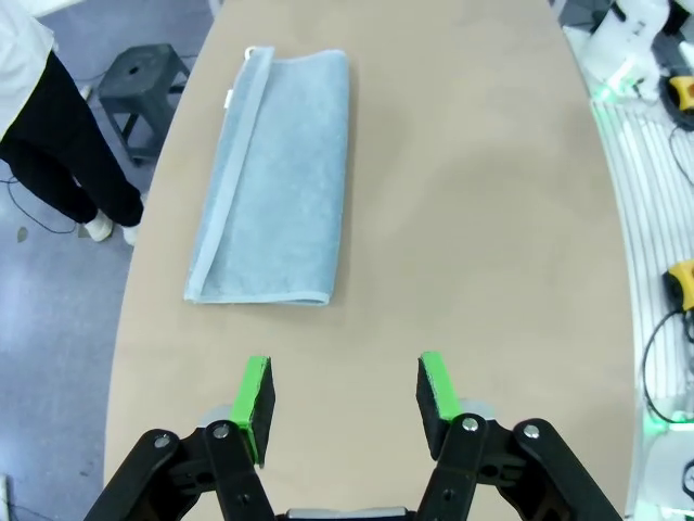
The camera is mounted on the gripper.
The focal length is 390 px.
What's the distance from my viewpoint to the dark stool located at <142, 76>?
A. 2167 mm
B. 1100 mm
B
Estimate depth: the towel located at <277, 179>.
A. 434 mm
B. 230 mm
A
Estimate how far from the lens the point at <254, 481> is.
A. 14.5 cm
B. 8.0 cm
B
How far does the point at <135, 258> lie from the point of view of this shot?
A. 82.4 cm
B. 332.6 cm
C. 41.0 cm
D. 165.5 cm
C
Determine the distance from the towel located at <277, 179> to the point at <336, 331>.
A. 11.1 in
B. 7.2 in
B
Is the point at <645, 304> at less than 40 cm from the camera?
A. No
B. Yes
A
